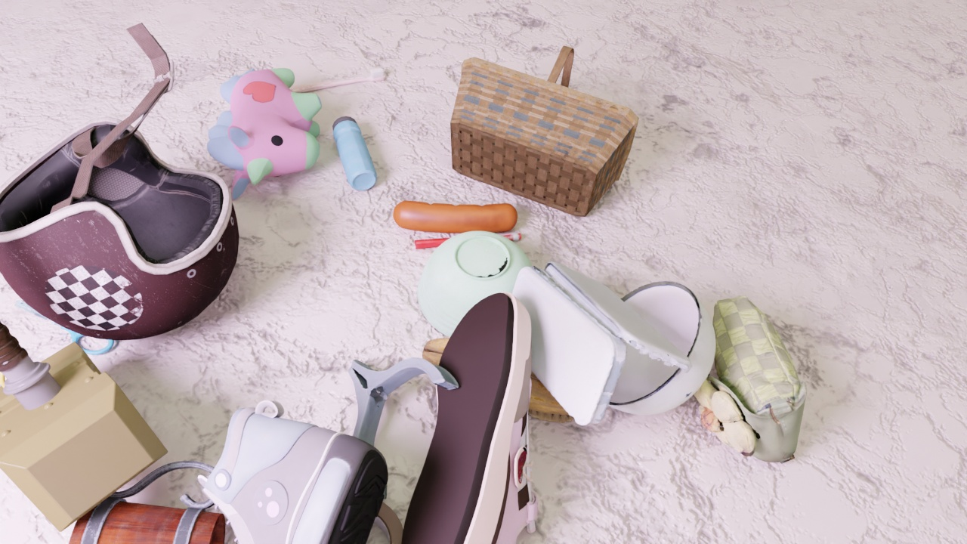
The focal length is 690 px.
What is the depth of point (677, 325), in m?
0.72
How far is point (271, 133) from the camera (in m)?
0.89
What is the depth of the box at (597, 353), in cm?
71.5
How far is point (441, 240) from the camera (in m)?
0.91
